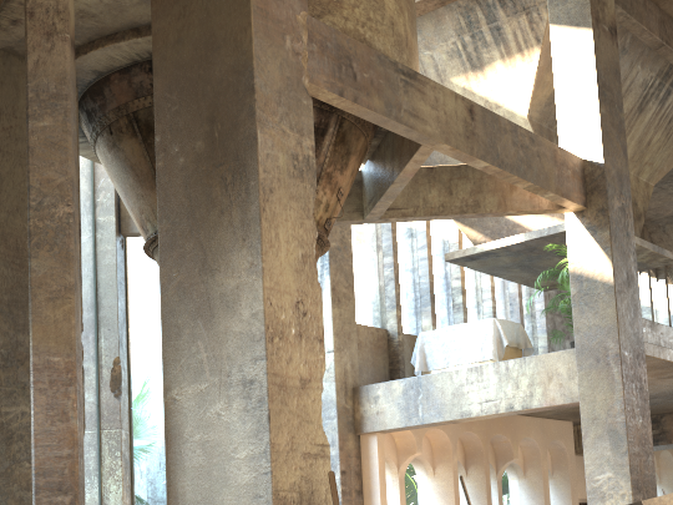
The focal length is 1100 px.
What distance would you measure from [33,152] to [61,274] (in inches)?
37.7

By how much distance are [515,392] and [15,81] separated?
741 centimetres

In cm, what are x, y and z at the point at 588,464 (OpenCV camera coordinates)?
(312, 260, 1323)

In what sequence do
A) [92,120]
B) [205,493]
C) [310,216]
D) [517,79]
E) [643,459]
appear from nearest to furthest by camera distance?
[205,493] → [310,216] → [92,120] → [643,459] → [517,79]

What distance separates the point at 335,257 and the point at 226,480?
9316 mm

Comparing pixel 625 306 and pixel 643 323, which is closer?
pixel 625 306

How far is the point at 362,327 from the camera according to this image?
17097 millimetres

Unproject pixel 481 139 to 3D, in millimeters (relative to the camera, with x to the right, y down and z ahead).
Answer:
(1592, -1221, 12228)

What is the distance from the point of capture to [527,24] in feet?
52.6

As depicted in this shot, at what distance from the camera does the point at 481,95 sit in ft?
55.4

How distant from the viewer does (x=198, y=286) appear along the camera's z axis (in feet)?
26.8

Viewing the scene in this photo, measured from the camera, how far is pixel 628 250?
1399cm

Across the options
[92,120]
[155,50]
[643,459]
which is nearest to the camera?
[155,50]

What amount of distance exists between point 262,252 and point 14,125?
4098 mm

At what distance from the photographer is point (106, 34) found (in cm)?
1069

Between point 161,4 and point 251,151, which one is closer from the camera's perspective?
point 251,151

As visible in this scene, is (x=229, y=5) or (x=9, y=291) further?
(x=9, y=291)

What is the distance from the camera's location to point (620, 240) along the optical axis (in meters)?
13.8

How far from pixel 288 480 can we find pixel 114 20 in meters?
4.99

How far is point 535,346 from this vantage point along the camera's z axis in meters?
21.3

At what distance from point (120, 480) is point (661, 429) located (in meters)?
11.3

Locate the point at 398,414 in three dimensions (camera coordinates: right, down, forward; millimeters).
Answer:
(895, 2349, 15785)

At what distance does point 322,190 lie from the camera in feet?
38.0
